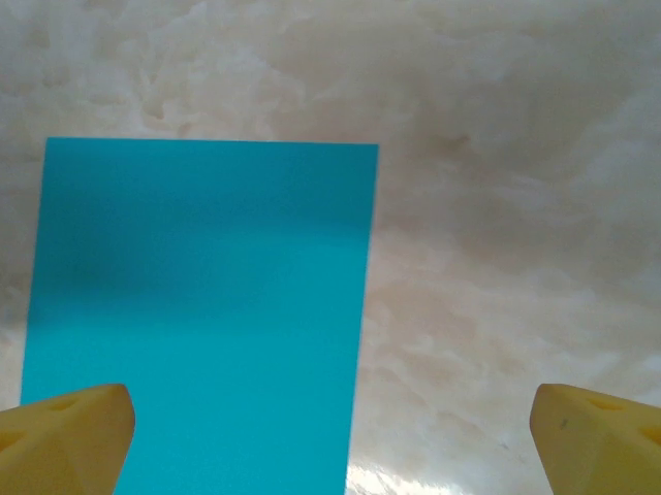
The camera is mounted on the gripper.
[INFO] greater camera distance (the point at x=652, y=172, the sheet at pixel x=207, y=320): sheet at pixel x=207, y=320
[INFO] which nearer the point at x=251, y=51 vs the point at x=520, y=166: point at x=520, y=166
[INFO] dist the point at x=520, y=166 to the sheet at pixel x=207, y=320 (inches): 6.3
